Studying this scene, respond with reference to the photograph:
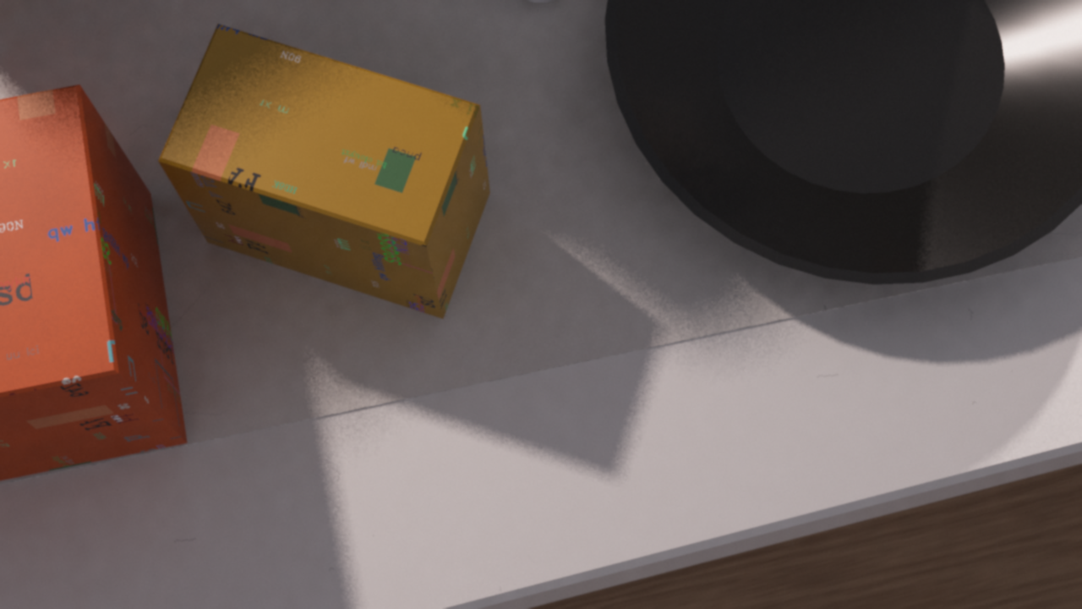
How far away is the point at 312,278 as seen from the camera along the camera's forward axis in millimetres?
446

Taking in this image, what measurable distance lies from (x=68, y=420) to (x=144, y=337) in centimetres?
2.7

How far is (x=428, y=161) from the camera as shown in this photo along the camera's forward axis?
392 millimetres

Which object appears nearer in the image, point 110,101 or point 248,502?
point 248,502

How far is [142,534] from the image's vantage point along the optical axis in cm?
42.7

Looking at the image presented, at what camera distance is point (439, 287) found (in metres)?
0.420

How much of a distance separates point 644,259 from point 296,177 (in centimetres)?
10.3

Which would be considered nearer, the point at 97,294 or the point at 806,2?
the point at 97,294

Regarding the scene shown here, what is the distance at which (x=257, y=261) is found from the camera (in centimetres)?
44.8

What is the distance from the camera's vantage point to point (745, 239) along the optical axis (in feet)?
1.396

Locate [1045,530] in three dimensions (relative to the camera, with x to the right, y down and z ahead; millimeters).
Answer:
(356, 160, 1189)

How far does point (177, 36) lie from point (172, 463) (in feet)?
0.395

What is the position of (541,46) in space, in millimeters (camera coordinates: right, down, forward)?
(0, -71, 465)

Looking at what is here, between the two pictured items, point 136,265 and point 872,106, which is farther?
point 872,106

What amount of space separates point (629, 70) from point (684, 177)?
1.29 inches

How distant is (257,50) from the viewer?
400mm

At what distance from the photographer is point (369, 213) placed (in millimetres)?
388
